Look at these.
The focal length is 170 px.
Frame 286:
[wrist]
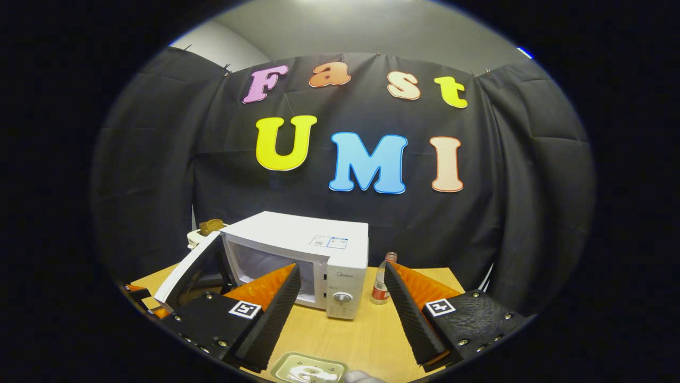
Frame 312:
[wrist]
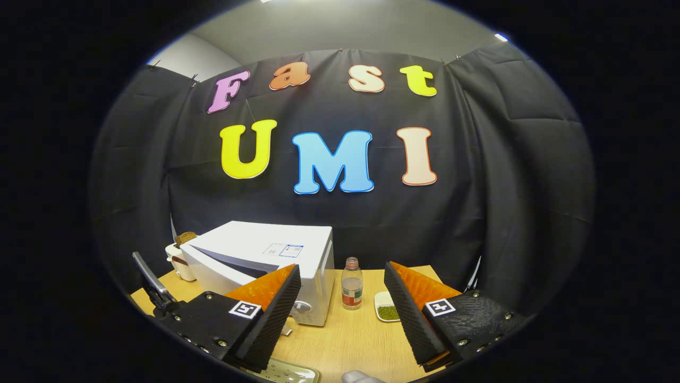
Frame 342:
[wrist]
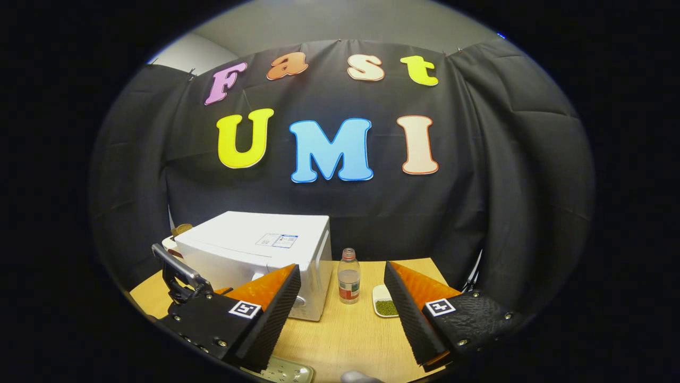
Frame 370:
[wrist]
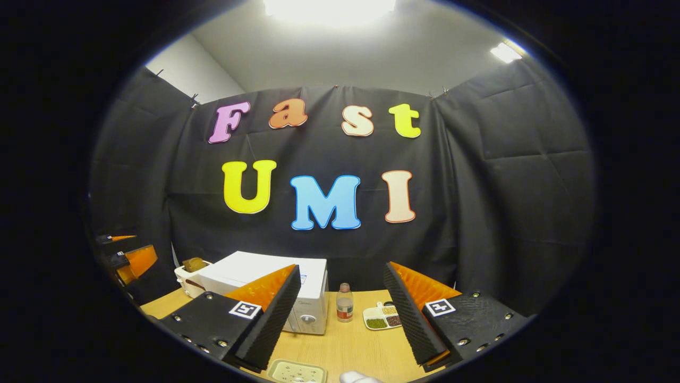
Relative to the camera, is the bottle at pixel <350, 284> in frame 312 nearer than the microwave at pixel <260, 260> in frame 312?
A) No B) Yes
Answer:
A) No
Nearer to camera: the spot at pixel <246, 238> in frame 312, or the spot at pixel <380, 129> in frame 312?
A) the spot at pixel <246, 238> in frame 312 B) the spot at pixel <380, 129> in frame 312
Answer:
A) the spot at pixel <246, 238> in frame 312
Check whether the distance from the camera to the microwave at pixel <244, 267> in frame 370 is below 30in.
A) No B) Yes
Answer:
B) Yes
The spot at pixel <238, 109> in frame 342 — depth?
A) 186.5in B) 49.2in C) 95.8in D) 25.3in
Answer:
D) 25.3in
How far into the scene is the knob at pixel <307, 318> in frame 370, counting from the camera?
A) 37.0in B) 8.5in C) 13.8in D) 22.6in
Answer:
C) 13.8in
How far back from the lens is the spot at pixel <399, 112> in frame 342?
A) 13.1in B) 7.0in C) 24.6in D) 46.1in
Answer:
C) 24.6in
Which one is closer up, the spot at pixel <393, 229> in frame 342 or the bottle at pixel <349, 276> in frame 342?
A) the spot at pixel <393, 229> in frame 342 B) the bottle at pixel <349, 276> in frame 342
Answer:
B) the bottle at pixel <349, 276> in frame 342
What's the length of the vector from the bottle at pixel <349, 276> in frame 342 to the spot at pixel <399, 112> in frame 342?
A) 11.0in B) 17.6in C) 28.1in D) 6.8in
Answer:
C) 28.1in
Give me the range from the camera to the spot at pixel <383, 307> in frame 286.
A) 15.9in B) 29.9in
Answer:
A) 15.9in
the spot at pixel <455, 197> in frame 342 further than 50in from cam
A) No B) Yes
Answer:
A) No
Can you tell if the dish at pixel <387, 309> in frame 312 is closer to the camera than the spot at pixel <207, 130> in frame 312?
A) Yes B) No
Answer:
A) Yes
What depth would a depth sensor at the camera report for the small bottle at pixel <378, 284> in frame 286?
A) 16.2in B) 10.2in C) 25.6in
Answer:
A) 16.2in
